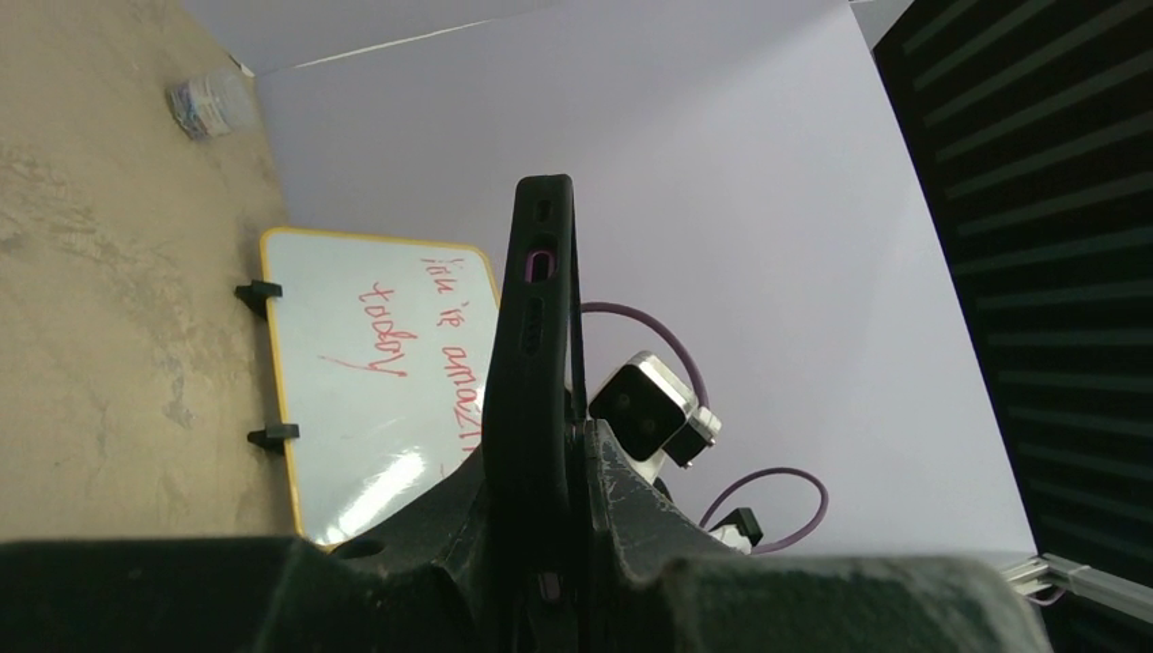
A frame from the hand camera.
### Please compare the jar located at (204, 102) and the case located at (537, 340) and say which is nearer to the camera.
case

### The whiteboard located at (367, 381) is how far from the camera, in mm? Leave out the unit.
611

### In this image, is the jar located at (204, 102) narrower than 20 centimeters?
yes

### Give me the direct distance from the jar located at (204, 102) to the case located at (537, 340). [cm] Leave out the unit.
62

